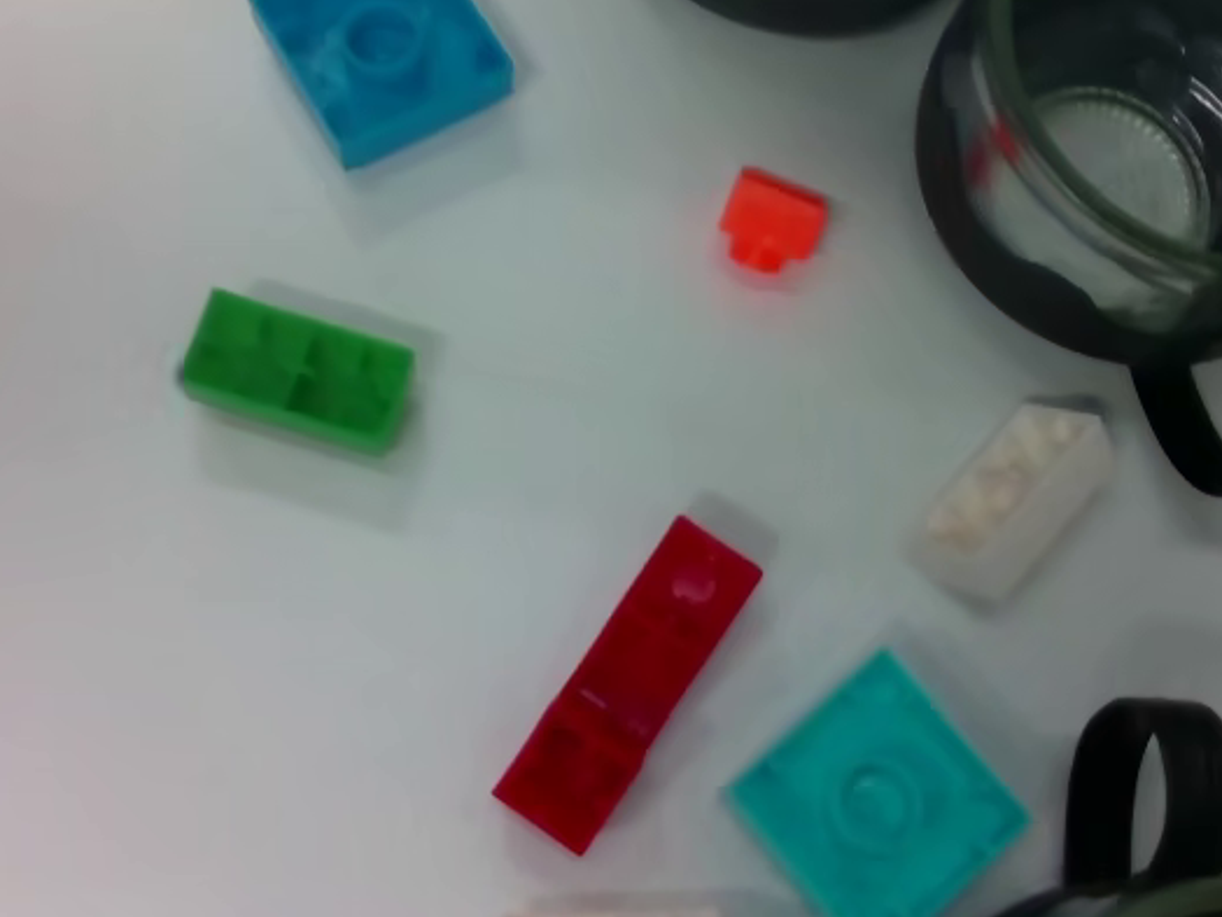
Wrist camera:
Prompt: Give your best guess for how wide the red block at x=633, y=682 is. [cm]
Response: 1.5 cm

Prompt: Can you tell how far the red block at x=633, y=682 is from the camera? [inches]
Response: 8.0 in

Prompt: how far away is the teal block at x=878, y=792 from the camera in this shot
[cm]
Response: 20.1 cm

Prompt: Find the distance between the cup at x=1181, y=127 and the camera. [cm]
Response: 24.6 cm

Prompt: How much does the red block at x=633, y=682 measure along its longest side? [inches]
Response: 1.9 in

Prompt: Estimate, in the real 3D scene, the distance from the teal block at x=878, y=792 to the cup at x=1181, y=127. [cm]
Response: 12.6 cm

